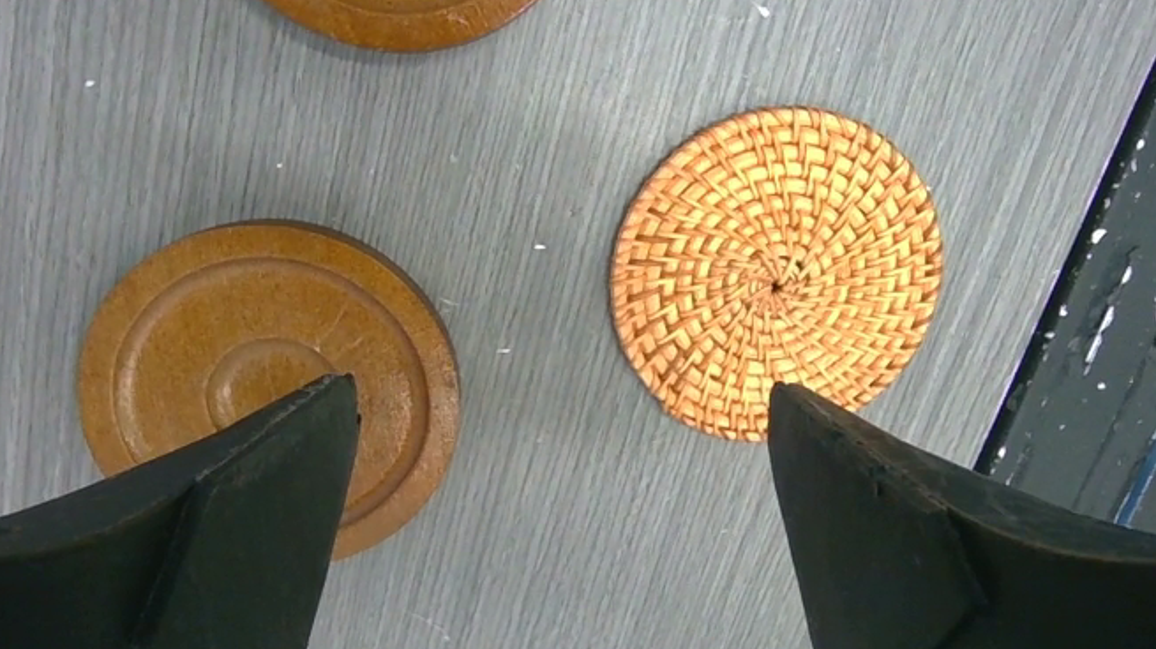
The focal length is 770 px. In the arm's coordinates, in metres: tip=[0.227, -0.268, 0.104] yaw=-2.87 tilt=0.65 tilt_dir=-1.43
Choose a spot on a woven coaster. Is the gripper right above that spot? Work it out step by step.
Woven coaster: pixel (779, 246)
Spot straight below the gripper: (534, 295)
Offset right in the picture ≈ 0.076 m
Offset up in the picture ≈ 0.015 m
Picture right, in the arm's axes = (cos(yaw), sin(yaw)) = (cos(-2.87), sin(-2.87)) = (-0.963, -0.268)
Picture up, in the arm's axes = (-sin(yaw), cos(yaw)) = (0.268, -0.963)
Move = offset right × picture right + offset up × picture up = 0.076 × (-0.963, -0.268) + 0.015 × (0.268, -0.963) = (-0.069, -0.035) m
Goal = tip + move = (0.227, -0.268) + (-0.069, -0.035) = (0.158, -0.303) m
Distance to move = √((-0.069)² + (-0.035)²) = 0.077 m
Lined up (within 0.02 m)? 0.077 ≥ 0.02, so no
